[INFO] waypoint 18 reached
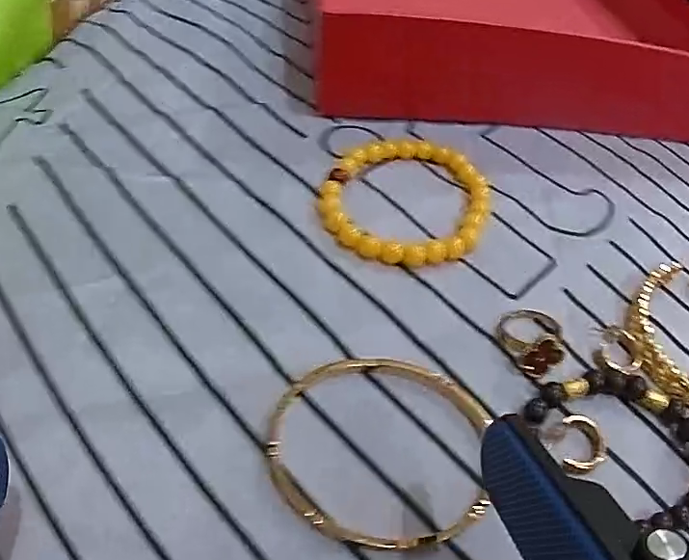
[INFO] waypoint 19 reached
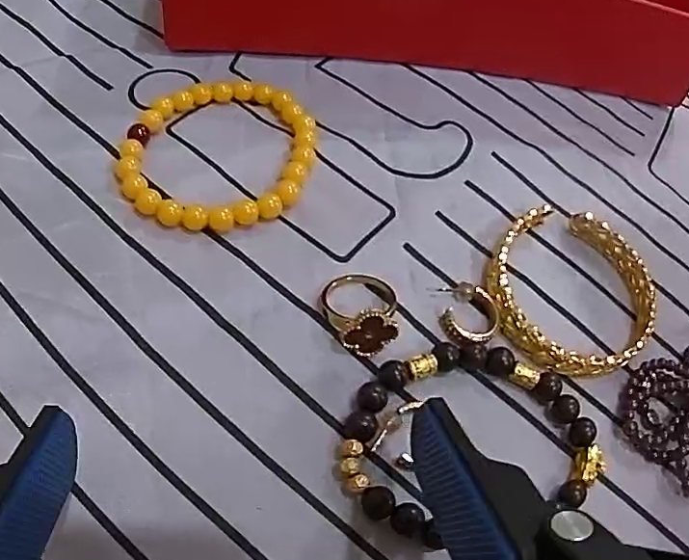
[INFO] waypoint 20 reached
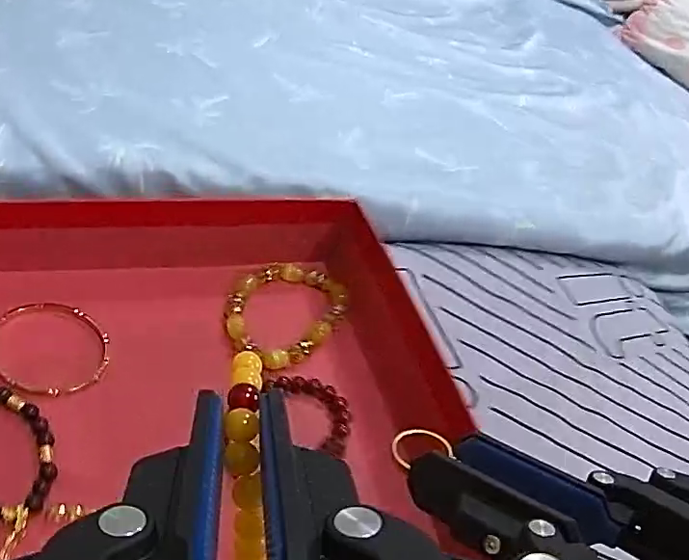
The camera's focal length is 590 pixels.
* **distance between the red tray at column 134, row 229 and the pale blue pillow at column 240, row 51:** 23.3cm
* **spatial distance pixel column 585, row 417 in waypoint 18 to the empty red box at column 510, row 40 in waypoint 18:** 14.4cm
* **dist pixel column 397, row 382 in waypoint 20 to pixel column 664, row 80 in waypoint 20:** 93.9cm
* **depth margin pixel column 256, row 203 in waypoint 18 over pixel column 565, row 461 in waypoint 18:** 5.3cm
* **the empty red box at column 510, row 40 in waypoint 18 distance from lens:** 21.6cm
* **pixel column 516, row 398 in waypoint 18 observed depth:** 16.6cm
